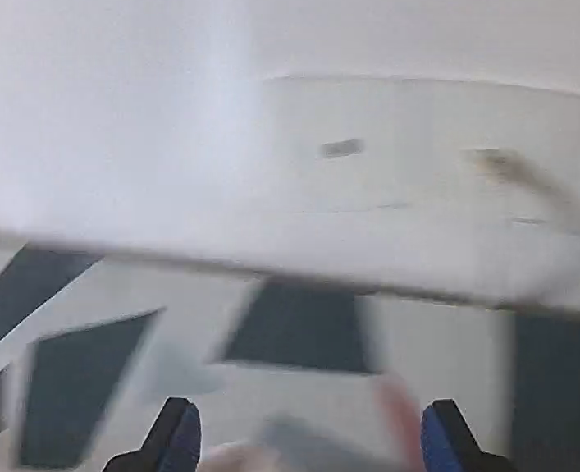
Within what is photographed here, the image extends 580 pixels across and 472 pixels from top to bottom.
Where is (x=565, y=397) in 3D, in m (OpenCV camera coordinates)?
(0.161, 0.093, 0.251)

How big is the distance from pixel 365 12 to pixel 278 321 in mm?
202

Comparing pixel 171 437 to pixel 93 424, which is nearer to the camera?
pixel 171 437

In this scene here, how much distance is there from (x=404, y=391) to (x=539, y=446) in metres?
0.086

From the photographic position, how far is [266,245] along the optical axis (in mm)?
328

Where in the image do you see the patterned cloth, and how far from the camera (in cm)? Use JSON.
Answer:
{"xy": [299, 336], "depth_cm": 31.6}

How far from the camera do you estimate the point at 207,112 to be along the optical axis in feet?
0.870

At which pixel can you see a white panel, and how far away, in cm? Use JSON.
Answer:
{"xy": [553, 209], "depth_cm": 23.3}

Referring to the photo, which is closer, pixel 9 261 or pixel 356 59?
pixel 356 59

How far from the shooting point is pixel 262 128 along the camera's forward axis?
0.261m

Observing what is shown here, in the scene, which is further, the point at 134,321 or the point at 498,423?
the point at 134,321

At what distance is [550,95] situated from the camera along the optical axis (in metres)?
0.195

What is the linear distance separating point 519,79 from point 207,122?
0.163 m

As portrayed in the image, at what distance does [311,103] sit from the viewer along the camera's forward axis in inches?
9.50

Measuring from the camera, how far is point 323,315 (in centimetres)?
32.4

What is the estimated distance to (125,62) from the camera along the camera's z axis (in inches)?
10.13

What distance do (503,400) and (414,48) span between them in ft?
0.647

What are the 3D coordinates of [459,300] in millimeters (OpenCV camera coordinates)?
(107, 40, 303)

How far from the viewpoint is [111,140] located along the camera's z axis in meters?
0.303
